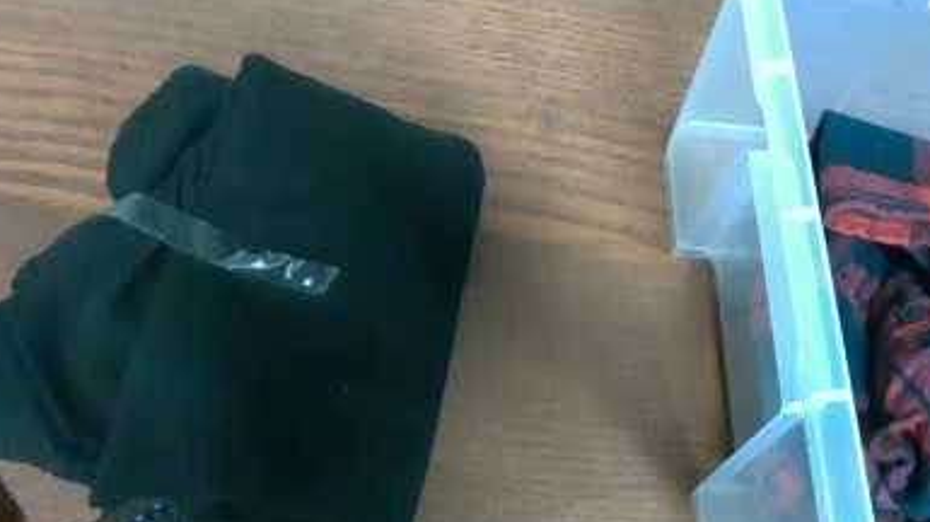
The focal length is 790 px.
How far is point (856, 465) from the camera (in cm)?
18.5
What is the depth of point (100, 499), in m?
0.23
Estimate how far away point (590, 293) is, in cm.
34.1
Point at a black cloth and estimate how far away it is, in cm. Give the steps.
Position in the image: (216, 390)
Opposite edges: (64, 237), (440, 390)
Apparent span = sqrt((440 - 64)^2 + (390 - 237)^2) = 406 px
Physical span: about 13.5 cm
Distance = focal length * physical span / apparent span = 790 * 13.5 / 406 = 26.3 cm
